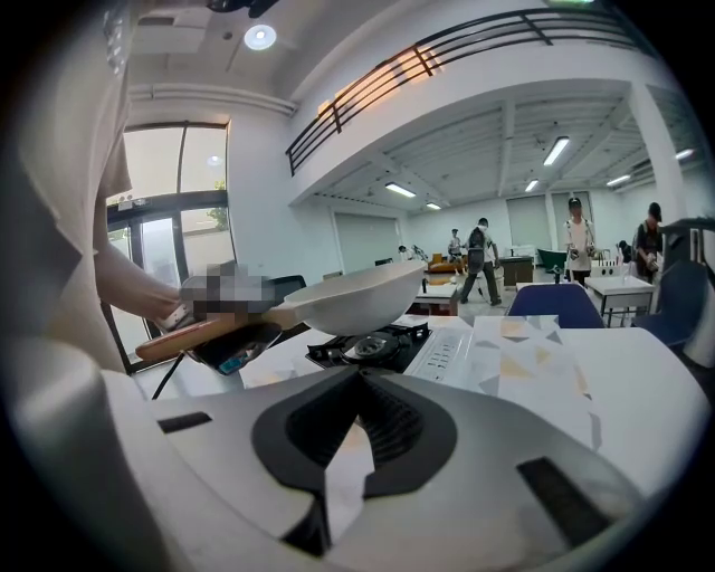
How far does the point at [435, 217] lie from the point of view of this shot? Report lengths in feet.
18.7 ft.
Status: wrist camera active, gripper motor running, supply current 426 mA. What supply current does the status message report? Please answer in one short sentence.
The reported supply current is 426 mA.
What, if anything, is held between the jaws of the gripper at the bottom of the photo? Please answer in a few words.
Nothing; the jaws are empty.
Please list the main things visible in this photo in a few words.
Pan, tables, chairs, people, balcony railing, ceiling lights
What's the z-distance of the point at [269, 162] from the camera? Report lengths in feet.
9.7 ft.
Give an estimate of the distance between the stove at pixel [374, 348] and the point at [308, 265]. Report lengths in feet.
12.0 ft.
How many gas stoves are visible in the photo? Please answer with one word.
One
